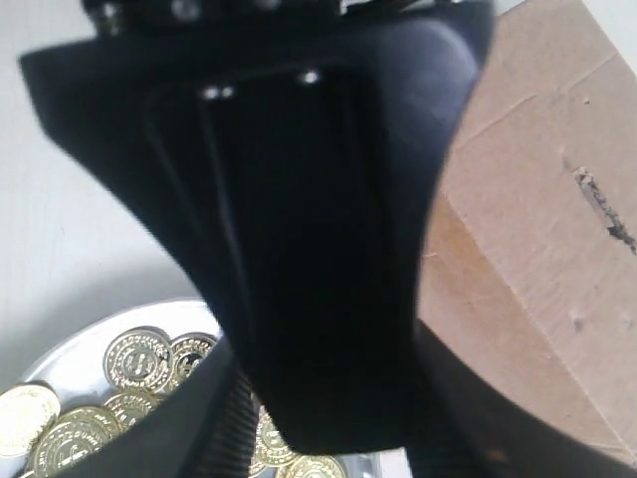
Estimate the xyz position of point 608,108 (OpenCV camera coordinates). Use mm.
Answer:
(142, -54, 241)

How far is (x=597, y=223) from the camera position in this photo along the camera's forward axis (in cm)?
22.5

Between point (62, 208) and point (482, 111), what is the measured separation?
0.22 meters

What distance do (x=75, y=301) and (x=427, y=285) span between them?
186 mm

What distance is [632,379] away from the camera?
21.2cm

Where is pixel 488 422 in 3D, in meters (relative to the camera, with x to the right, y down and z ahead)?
(0.025, 0.030, 0.074)

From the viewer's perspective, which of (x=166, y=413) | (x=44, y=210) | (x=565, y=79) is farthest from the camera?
(x=44, y=210)

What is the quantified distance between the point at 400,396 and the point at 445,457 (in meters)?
0.02

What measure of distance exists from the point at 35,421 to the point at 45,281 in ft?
0.23

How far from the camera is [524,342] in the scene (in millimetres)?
219

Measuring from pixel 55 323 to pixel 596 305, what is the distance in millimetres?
261

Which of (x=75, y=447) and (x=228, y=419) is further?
(x=75, y=447)

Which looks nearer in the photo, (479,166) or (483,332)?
(479,166)

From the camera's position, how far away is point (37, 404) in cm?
23.7

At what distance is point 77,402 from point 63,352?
28 millimetres

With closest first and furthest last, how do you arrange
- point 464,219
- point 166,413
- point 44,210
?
point 166,413 < point 464,219 < point 44,210

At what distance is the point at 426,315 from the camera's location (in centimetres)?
28.4

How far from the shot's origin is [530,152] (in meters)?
0.22

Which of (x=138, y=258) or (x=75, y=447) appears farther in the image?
(x=138, y=258)

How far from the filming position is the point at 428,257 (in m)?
0.24

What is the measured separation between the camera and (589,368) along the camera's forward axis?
20.9 centimetres

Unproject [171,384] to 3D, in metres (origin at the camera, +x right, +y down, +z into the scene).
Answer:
(-0.076, 0.087, 0.260)

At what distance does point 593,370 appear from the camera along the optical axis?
209mm
